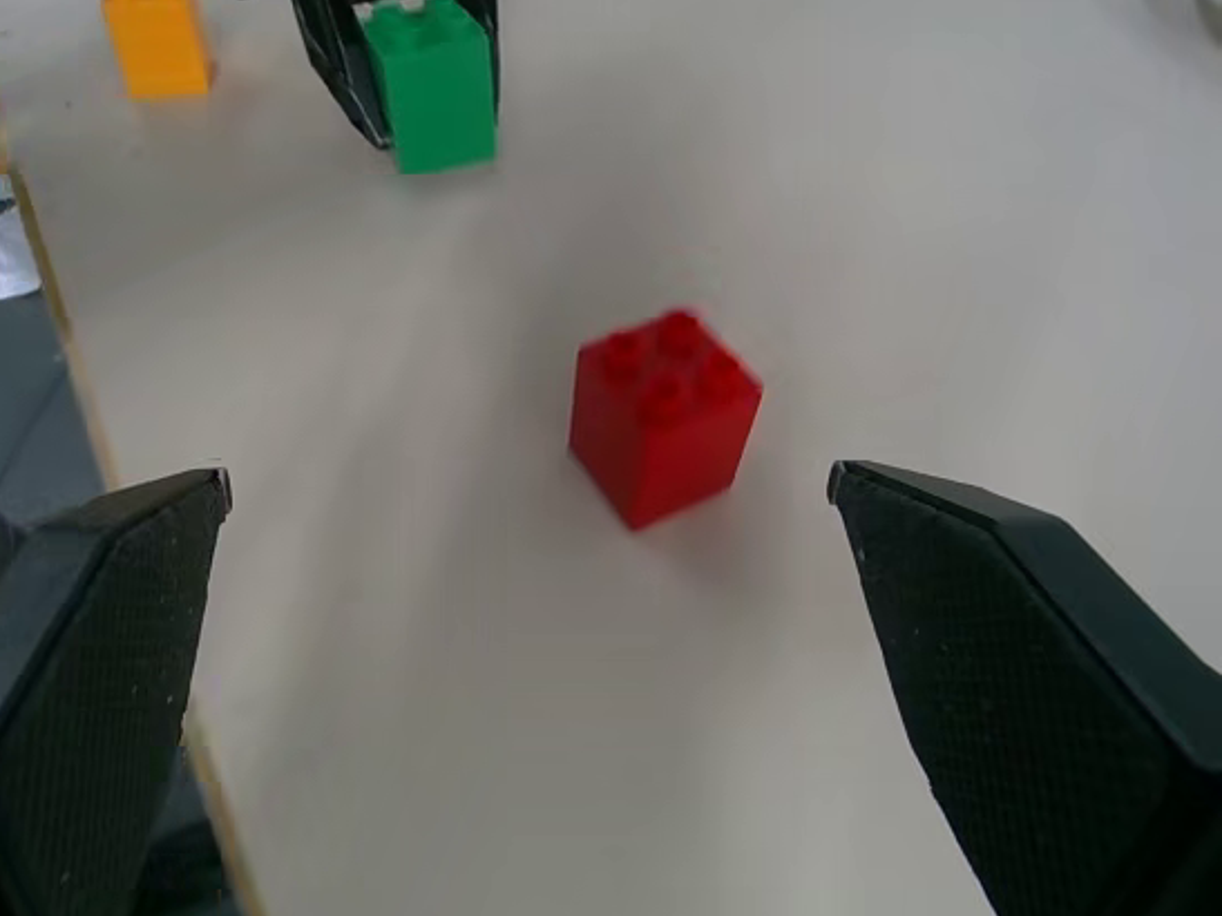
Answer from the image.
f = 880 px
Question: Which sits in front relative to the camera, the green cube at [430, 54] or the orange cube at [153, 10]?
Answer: the green cube

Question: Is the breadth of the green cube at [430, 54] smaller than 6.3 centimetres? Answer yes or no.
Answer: yes

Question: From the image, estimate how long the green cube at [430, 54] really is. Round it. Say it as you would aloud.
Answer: five centimetres

